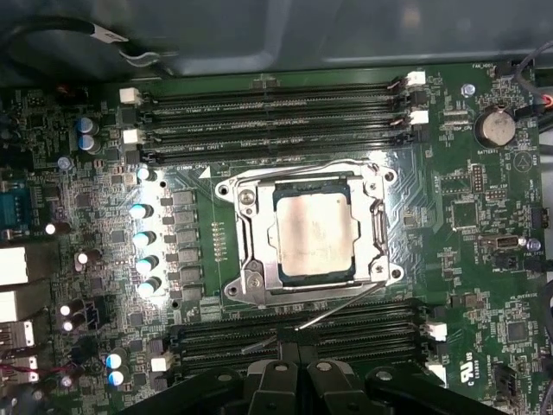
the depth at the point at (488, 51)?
Close to 19.3 cm.
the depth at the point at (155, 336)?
Close to 19.1 cm.
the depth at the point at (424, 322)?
Close to 19.1 cm.
